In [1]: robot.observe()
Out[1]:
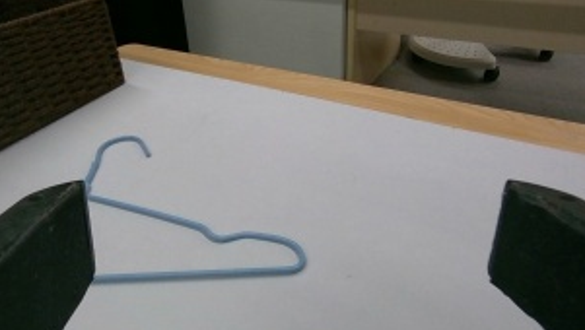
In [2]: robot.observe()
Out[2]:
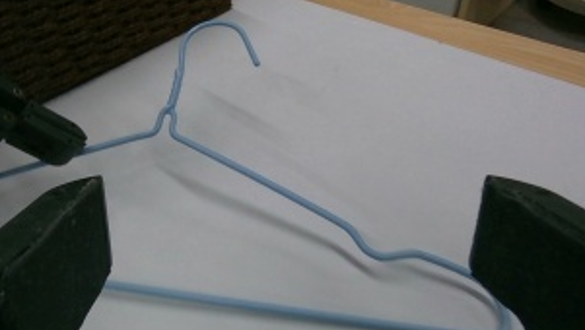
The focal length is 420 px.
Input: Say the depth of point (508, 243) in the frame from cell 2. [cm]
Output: 9 cm
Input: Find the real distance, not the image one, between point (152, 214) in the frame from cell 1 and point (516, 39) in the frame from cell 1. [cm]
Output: 128 cm
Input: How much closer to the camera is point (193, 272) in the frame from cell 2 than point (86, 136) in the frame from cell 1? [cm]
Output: 22 cm
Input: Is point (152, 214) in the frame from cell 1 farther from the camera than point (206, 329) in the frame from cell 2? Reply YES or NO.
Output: YES
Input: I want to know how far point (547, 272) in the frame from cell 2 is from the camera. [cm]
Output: 8 cm
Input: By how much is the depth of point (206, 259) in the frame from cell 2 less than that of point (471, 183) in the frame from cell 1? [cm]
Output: 12 cm
